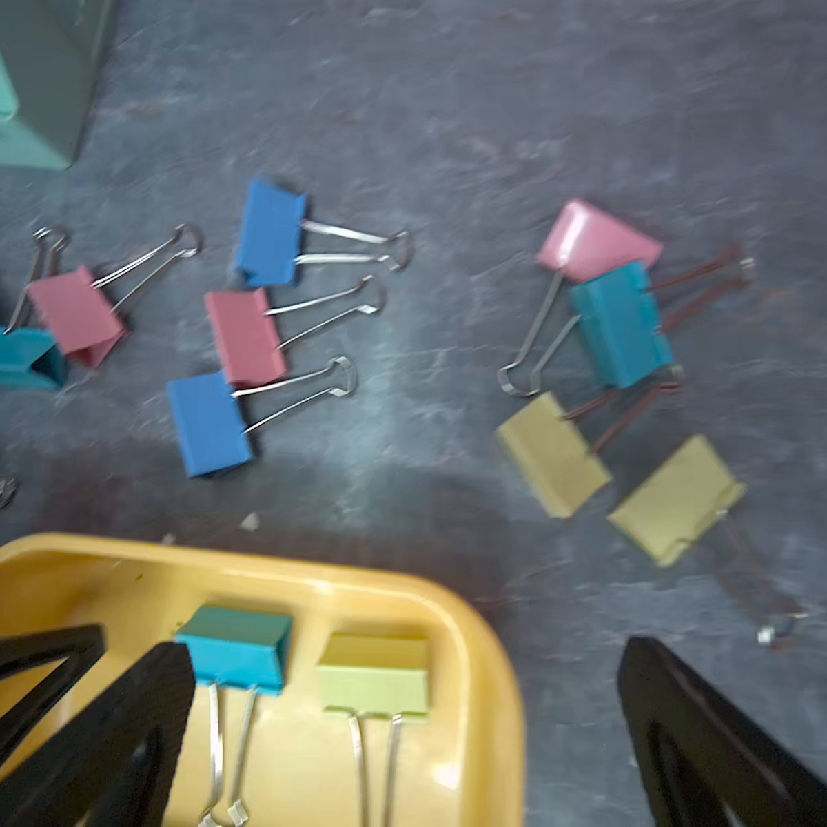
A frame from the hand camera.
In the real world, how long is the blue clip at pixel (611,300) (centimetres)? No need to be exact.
5cm
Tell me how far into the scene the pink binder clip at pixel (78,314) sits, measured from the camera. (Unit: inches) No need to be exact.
11in
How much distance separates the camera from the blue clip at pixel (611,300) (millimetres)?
227mm
